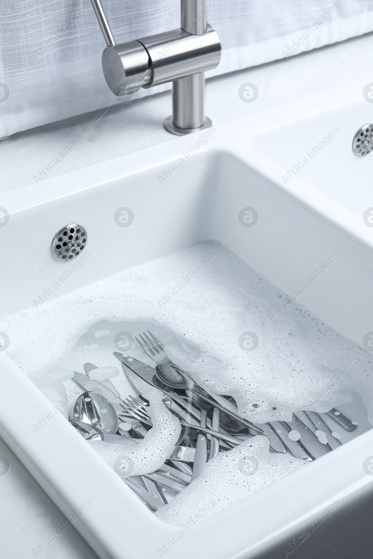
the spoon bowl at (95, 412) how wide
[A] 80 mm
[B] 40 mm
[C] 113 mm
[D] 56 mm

B

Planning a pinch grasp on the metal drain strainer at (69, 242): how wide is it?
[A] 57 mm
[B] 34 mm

A

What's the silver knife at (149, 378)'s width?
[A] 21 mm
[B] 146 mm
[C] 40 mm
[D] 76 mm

A

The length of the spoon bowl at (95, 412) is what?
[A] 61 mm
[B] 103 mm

A

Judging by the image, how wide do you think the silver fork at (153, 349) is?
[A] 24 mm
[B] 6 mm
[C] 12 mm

A

